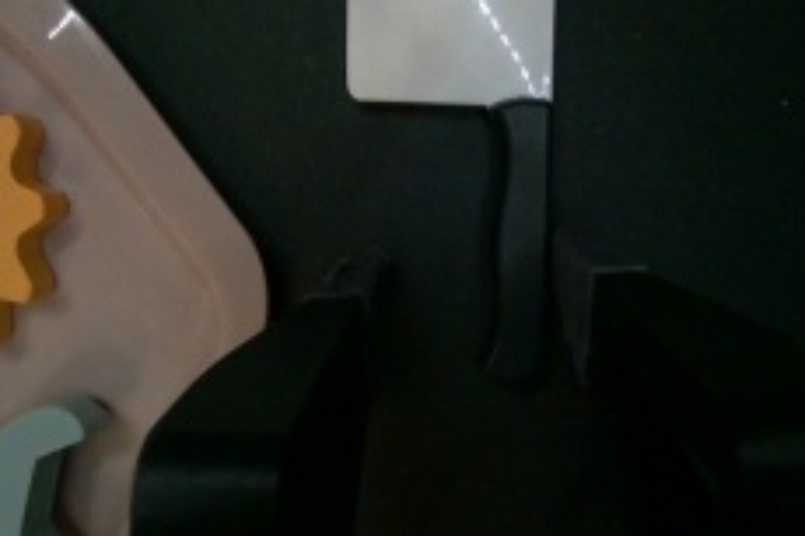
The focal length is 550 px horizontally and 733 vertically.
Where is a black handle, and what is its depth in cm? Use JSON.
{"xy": [523, 127], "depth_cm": 15.2}
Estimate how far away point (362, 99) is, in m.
0.158
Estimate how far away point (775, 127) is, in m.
0.158
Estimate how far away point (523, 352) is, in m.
0.153
